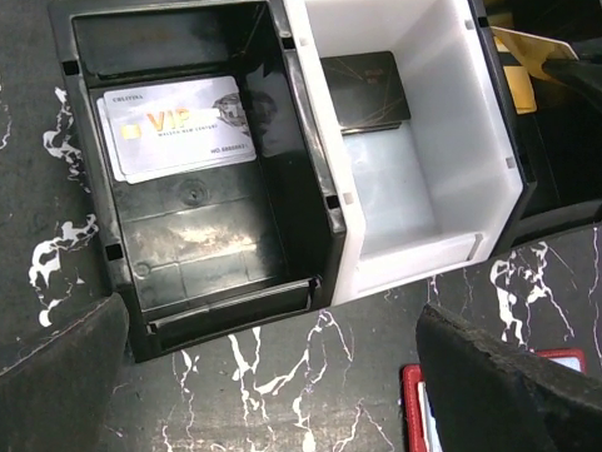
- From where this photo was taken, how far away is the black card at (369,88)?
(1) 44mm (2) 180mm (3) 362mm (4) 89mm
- 3
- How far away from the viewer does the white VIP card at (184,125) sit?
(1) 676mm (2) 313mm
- 2
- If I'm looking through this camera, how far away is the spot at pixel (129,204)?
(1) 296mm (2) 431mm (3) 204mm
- 1
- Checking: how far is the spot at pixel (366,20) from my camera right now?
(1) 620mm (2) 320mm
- 2
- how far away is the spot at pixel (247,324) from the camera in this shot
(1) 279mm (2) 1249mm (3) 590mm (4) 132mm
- 1
